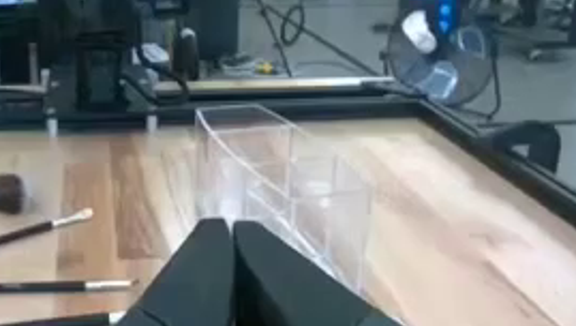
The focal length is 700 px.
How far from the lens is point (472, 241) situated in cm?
54.9

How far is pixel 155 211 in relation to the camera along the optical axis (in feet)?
1.813

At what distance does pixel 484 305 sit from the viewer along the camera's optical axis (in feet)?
1.539

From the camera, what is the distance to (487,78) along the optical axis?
3652 mm

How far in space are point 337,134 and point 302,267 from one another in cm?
67.0

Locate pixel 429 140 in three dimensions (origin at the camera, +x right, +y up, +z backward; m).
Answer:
(0.141, 0.025, -0.756)

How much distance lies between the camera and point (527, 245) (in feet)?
1.800

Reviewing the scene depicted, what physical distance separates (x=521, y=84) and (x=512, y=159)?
357.4 cm

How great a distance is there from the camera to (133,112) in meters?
0.718

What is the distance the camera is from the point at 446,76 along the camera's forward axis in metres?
3.555

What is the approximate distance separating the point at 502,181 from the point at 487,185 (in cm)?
1.7

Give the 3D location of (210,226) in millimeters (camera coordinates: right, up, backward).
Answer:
(-12, -9, -103)

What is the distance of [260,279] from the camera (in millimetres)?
85

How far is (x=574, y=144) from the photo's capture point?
10.652 feet

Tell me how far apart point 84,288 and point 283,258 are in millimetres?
379

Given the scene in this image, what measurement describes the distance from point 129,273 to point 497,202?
0.322m

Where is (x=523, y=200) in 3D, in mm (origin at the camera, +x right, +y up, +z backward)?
(191, -30, -623)

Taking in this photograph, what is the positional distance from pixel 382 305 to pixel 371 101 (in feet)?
1.319
